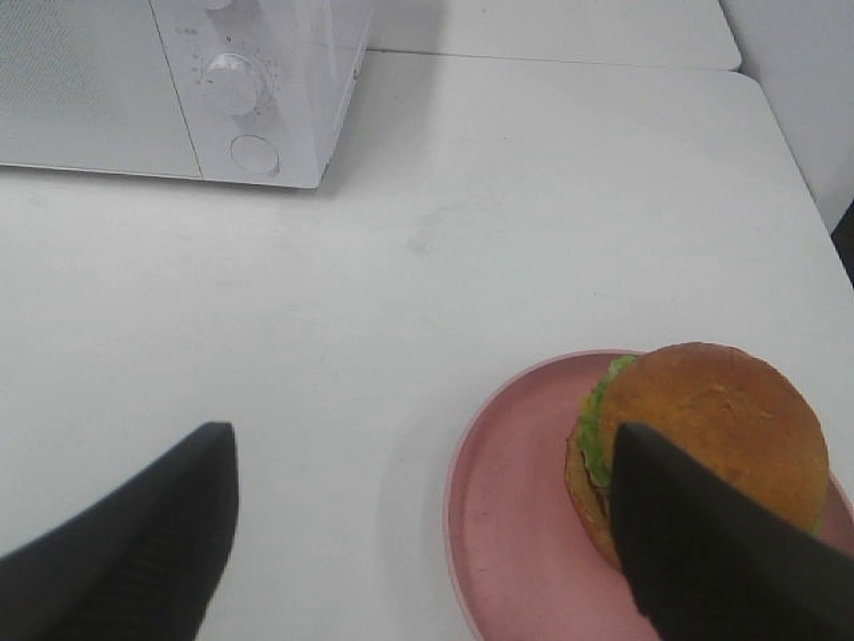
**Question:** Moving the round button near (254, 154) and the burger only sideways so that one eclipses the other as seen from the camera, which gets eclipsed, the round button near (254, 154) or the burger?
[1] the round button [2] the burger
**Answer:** [1] the round button

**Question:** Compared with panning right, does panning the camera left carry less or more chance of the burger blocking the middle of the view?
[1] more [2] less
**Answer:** [2] less

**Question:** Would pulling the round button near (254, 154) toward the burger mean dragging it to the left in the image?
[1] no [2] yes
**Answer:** [1] no

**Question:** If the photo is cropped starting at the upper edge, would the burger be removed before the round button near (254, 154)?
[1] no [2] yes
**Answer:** [1] no

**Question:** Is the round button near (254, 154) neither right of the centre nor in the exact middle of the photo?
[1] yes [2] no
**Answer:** [1] yes

